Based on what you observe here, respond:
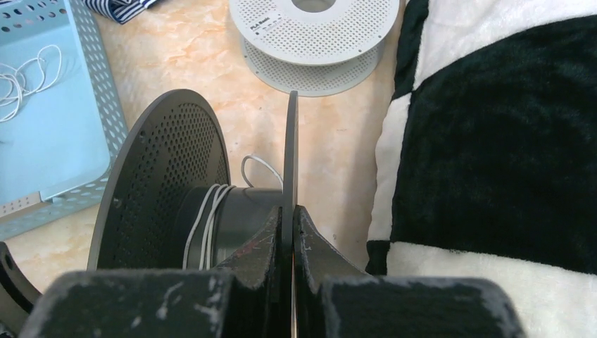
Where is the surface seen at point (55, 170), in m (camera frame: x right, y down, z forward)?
(-0.288, -0.001, 0.355)

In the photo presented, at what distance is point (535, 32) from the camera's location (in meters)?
0.196

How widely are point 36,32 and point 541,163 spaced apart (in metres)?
0.579

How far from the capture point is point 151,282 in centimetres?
3.3

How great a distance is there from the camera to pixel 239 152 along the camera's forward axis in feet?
1.196

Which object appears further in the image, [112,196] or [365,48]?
[365,48]

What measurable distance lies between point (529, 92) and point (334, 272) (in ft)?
0.619

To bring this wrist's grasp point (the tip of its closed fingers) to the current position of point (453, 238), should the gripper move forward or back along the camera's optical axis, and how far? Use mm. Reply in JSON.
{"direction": "forward", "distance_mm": 36}

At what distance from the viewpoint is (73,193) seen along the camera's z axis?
0.285m

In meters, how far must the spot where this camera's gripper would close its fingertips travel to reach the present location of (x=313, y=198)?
0.199

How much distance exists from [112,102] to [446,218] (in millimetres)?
371

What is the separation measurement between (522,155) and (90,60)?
403 millimetres

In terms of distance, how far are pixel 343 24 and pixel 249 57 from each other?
0.133 m

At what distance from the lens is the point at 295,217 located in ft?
0.412

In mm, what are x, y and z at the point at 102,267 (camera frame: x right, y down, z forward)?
(-72, 35, 111)

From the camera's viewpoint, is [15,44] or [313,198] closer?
[313,198]

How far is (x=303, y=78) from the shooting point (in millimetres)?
391

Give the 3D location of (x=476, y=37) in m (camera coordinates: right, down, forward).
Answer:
(0.137, -0.102, 0.231)

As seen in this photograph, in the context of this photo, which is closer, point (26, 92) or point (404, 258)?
point (404, 258)

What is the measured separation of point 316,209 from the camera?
1.124ft

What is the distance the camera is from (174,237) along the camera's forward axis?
0.528 ft

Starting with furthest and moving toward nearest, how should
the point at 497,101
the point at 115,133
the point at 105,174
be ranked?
the point at 115,133, the point at 105,174, the point at 497,101

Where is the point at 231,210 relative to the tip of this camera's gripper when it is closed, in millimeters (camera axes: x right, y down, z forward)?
(-33, 2, 22)

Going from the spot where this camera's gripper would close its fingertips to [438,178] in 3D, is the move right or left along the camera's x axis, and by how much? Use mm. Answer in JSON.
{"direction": "right", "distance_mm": 101}

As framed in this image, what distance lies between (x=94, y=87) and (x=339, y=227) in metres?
0.294

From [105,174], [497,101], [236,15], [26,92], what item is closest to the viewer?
[497,101]

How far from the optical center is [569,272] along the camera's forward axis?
148 millimetres
